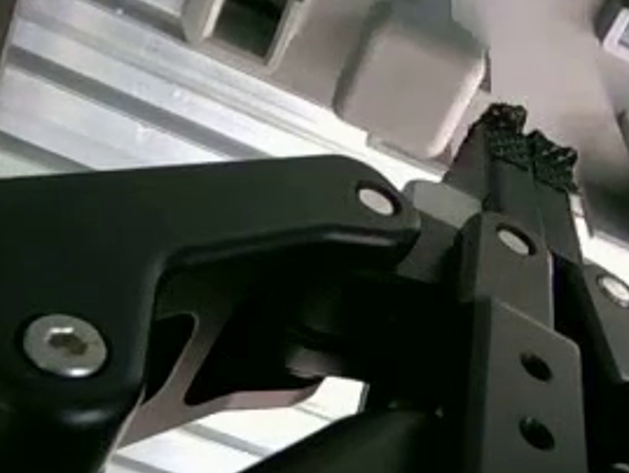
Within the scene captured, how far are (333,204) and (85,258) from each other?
0.033 m

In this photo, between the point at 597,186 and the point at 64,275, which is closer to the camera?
the point at 64,275

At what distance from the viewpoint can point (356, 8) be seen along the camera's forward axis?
35.0cm

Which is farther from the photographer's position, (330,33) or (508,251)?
(330,33)

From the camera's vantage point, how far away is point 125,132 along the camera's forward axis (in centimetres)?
39.7

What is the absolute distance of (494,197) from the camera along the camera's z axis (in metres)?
0.142

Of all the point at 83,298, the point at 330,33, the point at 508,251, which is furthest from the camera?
the point at 330,33

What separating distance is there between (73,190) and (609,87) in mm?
298

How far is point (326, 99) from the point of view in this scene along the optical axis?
1.223 ft

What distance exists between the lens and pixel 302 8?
31.4 centimetres

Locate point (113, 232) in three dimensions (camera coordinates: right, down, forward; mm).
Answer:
(-19, 0, 91)

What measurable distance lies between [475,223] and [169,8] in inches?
10.70

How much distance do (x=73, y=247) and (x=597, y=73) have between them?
301 millimetres

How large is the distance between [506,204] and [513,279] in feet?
0.110

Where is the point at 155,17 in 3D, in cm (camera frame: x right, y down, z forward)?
(-6.0, -8.4, 36.8)

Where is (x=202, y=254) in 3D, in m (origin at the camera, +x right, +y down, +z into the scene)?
(-0.011, 0.002, 0.094)

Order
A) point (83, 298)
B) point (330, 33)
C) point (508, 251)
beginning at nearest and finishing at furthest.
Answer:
point (83, 298) → point (508, 251) → point (330, 33)

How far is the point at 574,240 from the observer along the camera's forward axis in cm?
14.0

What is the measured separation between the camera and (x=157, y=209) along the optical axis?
9.7cm

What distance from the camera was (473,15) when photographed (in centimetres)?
34.5

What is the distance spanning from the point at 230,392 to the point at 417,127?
4.90 inches

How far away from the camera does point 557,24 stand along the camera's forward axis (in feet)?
1.124

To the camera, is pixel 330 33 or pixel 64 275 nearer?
pixel 64 275
